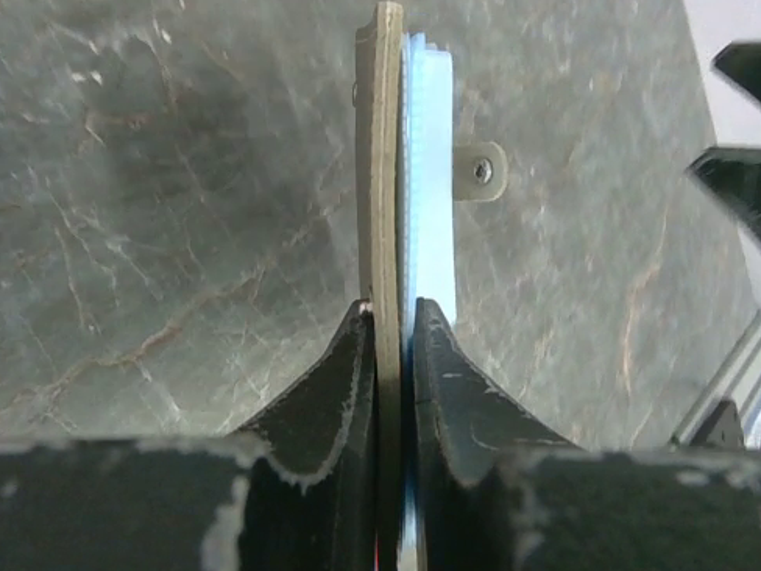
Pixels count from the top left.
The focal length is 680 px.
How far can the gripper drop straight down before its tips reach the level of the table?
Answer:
3.9in.
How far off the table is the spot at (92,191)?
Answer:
0.0in.
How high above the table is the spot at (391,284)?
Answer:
4.9in.
